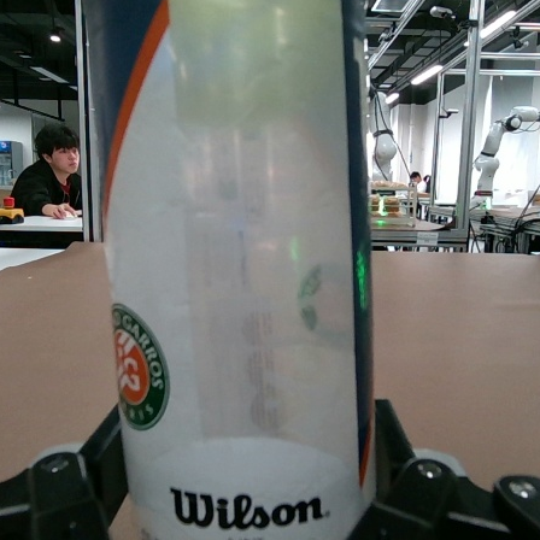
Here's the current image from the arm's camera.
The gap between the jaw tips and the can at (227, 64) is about 12 centimeters.
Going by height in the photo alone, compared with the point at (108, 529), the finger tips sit higher.
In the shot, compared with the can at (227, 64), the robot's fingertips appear lower.
